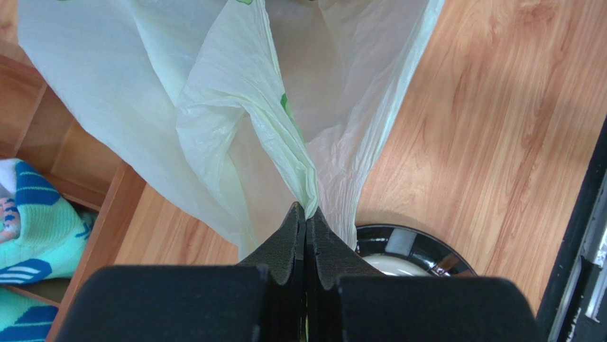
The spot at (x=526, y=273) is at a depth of 325mm.
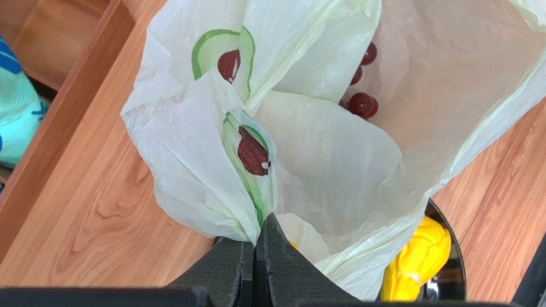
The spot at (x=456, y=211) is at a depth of 378mm.
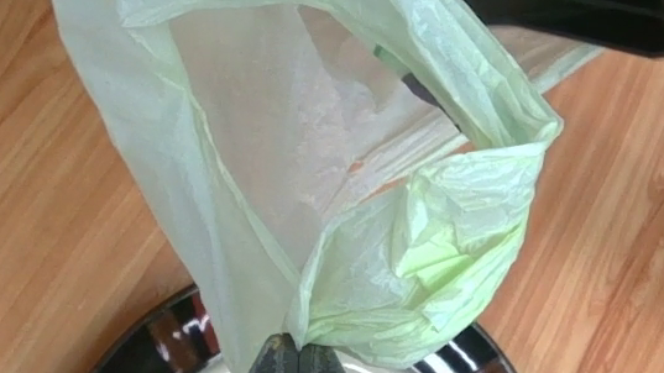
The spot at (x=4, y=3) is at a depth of 330mm.
